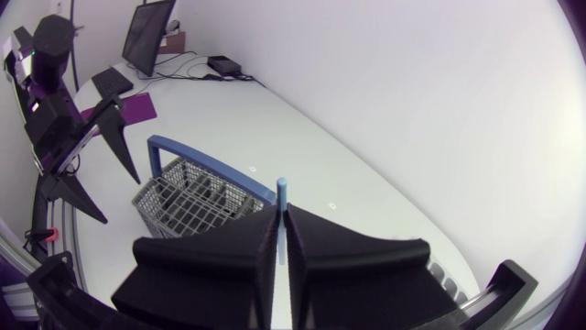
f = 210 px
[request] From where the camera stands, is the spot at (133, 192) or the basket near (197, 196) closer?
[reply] the basket near (197, 196)
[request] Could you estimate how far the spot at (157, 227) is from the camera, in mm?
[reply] 273 millimetres
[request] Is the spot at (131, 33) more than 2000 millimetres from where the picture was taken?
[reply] no
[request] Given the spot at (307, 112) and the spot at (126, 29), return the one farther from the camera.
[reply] the spot at (126, 29)
